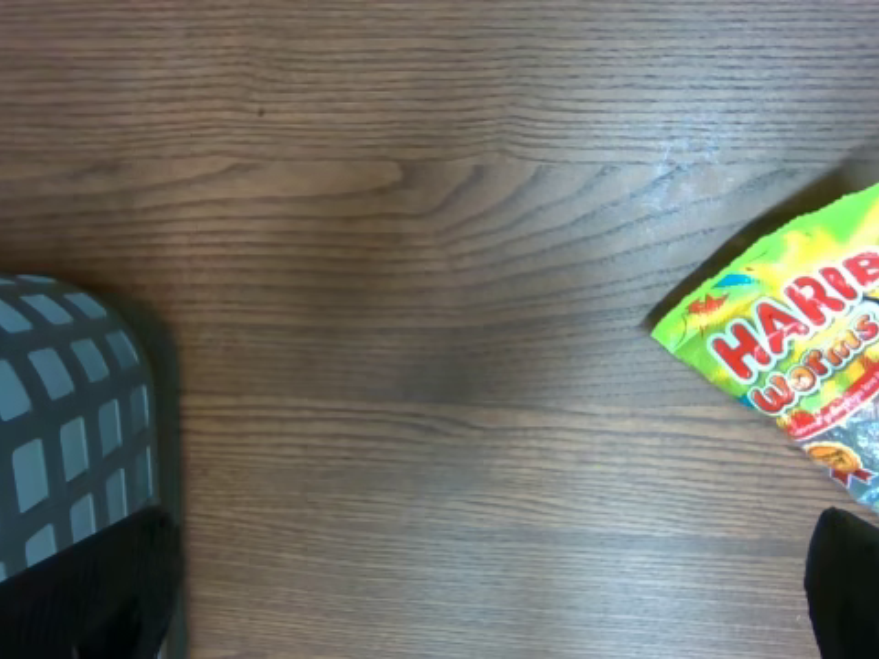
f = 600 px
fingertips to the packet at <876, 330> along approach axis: 16.6 cm
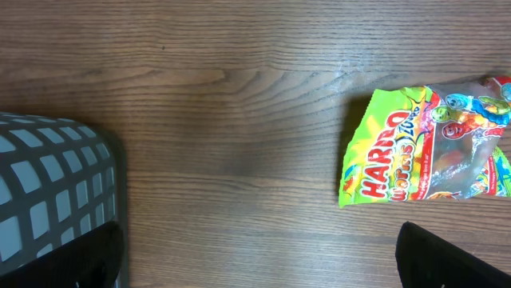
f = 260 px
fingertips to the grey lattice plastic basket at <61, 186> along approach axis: 9.3 cm
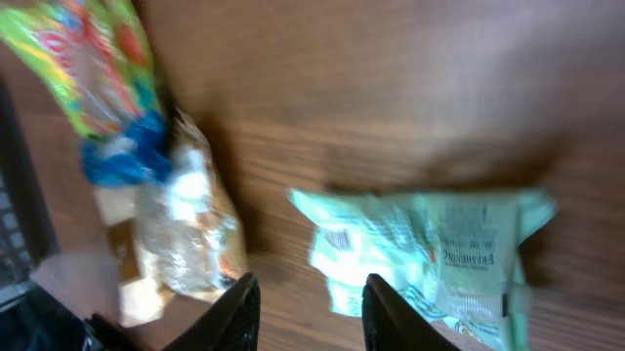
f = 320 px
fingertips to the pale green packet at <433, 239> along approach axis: 4.4 cm
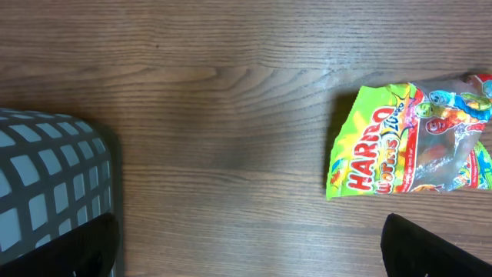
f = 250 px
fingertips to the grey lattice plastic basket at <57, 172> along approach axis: 9.4 cm
